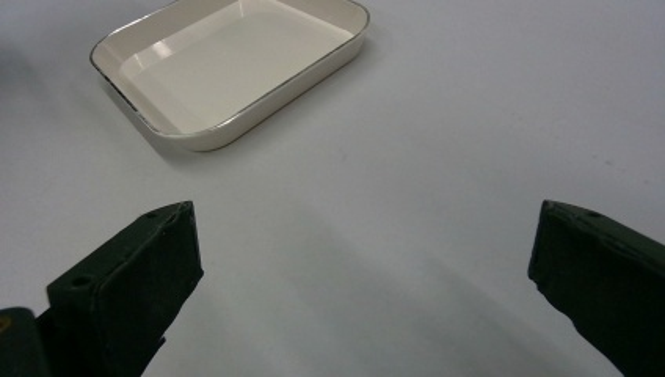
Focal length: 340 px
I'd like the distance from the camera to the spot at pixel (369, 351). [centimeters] I'd say 11.5 cm.
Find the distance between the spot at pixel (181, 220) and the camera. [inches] 3.2 in.
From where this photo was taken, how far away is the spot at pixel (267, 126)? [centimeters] Estimated at 18.8 cm.
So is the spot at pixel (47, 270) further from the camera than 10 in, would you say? Nope.
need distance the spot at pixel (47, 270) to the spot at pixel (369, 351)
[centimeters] Estimated: 14.4 cm.
